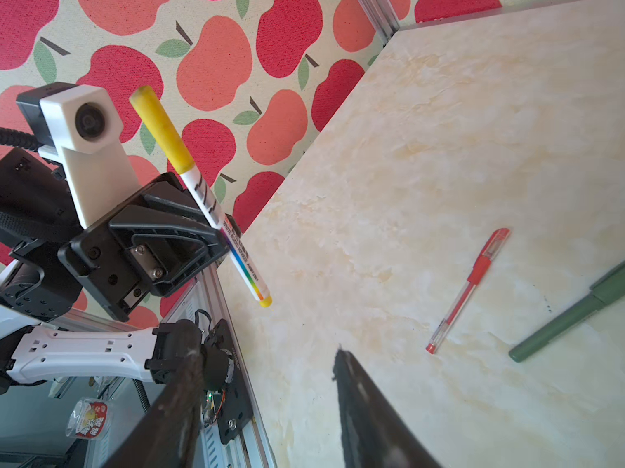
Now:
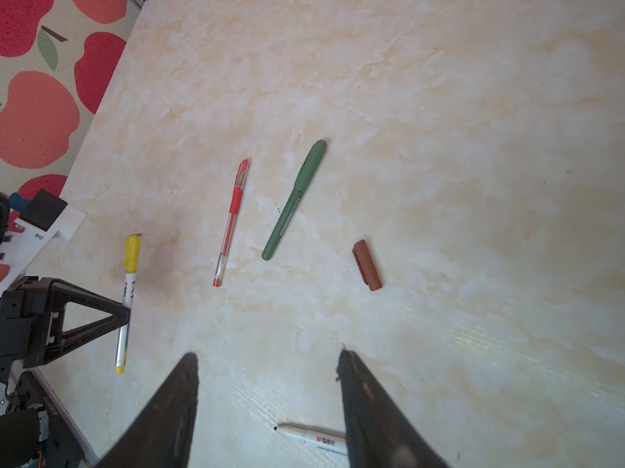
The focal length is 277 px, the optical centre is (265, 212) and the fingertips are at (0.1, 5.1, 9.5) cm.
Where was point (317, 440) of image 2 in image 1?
out of view
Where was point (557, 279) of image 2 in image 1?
out of view
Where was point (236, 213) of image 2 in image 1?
[476, 284]
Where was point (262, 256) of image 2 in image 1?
[511, 354]
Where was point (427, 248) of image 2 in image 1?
out of view
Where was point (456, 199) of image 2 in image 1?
out of view
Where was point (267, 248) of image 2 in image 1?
[520, 348]
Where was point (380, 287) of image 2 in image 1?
out of view
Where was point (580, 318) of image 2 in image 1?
out of view
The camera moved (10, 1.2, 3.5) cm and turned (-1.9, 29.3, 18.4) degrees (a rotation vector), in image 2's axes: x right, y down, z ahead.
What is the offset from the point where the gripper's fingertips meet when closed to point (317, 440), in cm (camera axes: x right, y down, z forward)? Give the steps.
Match in image 1: out of view, so can't triangulate
Depth ≈ 23.6 cm
Right of the camera ≈ 4.4 cm
Down from the camera ≈ 18.2 cm
From the fingertips = (right, down, depth) - fingertips = (4.4, 18.2, 23.6) - (0.1, 5.1, 9.5) = (4.3, 13.1, 14.1) cm
Between the fingers? no
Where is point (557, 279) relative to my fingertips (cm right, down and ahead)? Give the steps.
Match in image 1: out of view, so can't triangulate
Depth ≈ 19.8 cm
Right of the camera ≈ 20.9 cm
Down from the camera ≈ 4.5 cm
From the fingertips = (right, down, depth) - fingertips = (20.9, 4.5, 19.8) - (0.1, 5.1, 9.5) = (20.8, -0.6, 10.3) cm
Between the fingers? no
